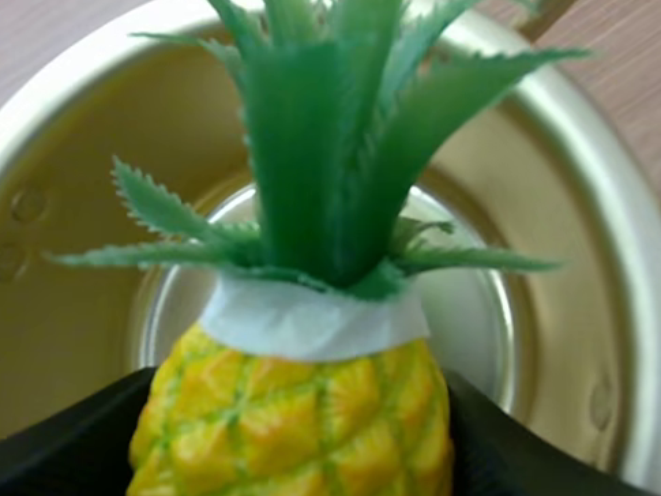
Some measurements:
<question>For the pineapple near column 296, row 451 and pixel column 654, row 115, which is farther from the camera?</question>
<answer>Pixel column 654, row 115</answer>
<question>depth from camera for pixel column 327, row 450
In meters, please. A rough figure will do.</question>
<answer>0.07 m</answer>
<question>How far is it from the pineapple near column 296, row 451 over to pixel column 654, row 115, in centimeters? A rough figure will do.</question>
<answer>16 cm</answer>
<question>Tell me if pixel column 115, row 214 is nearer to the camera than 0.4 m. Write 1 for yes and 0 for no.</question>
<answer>1</answer>
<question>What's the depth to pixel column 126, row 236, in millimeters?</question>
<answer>169 mm</answer>
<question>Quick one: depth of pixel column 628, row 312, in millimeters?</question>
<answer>86 mm</answer>
